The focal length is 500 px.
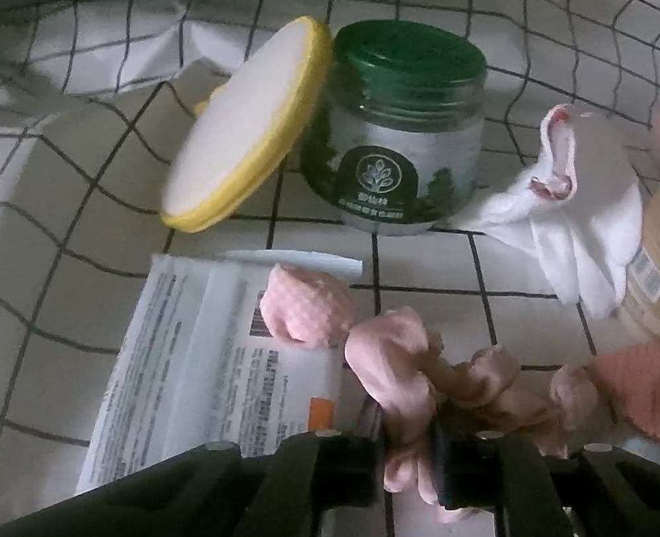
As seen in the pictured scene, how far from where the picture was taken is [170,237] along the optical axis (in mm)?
221

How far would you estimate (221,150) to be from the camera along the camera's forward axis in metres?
0.191

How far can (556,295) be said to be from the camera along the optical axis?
211mm

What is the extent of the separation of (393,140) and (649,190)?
211 mm

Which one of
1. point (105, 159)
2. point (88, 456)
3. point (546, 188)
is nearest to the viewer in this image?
point (88, 456)

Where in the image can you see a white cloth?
[569,206]

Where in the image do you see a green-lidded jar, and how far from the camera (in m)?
(395, 133), 0.187 m

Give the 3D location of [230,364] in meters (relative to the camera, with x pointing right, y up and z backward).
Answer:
(-0.034, -0.032, -0.162)

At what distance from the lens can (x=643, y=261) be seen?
18.3 cm

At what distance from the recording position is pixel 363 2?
30.1 centimetres

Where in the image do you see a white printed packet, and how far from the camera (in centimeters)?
(203,360), 16.3 centimeters

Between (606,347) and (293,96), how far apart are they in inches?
6.51

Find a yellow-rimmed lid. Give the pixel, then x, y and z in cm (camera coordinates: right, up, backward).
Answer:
[248,128], at (-3.1, 5.2, -17.9)

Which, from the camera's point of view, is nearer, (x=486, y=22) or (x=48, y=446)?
(x=48, y=446)

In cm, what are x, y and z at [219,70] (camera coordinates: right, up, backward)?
(-7.3, 12.4, -29.2)

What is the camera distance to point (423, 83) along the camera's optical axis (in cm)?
17.8

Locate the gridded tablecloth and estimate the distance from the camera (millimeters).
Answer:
(3, 227), 168 millimeters

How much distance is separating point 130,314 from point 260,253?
0.199ft

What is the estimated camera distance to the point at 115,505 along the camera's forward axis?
73mm

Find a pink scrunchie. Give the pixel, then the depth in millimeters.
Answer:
(402,380), 130 millimeters

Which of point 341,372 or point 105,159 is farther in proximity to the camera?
point 105,159

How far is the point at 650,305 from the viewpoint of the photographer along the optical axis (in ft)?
0.602
